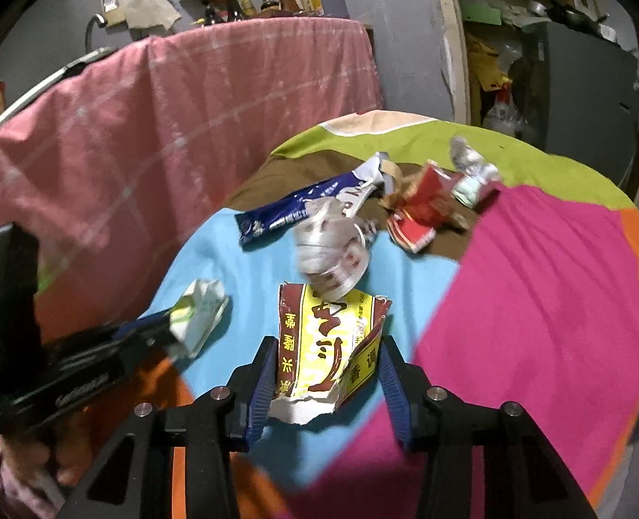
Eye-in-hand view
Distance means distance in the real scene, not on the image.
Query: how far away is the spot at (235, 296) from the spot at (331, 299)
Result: 10.8 centimetres.
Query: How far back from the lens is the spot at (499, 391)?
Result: 10.0 centimetres.
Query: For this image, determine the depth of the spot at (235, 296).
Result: 19.3 centimetres.
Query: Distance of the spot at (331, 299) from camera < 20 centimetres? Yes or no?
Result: Yes.
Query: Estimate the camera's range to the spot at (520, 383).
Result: 9.8 centimetres.
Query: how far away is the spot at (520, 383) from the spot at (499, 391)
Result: 1.4 centimetres.
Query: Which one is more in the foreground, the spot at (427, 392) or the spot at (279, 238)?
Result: The spot at (427, 392).
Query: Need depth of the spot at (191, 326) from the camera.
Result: 15.3 centimetres.
